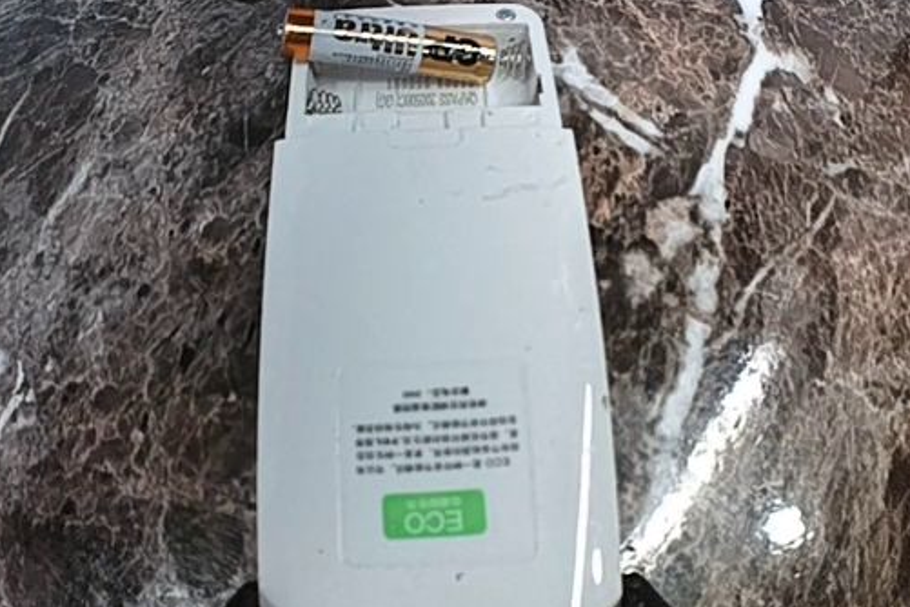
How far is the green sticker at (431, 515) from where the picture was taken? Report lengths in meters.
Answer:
0.086 meters
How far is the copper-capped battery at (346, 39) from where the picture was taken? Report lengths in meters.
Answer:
0.113 meters
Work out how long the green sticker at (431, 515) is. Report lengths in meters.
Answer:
0.015 meters
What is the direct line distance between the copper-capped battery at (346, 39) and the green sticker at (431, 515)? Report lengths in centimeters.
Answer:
8.6 centimeters
